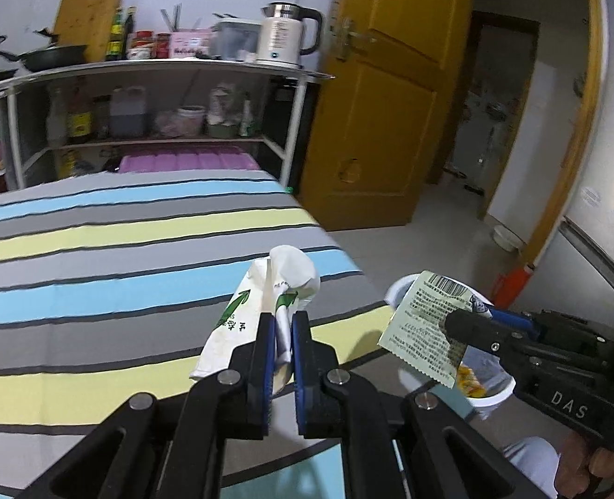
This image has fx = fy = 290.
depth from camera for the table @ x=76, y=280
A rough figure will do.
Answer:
Depth: 21cm.
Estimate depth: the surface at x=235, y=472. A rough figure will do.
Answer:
It's about 13cm away.
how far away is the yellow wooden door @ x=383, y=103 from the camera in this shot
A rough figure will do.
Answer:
Estimated at 111cm.
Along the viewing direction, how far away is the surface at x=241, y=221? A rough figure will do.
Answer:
Maybe 36cm.
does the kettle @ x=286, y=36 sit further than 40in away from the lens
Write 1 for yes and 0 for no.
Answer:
0
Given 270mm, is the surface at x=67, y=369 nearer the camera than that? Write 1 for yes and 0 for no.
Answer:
1
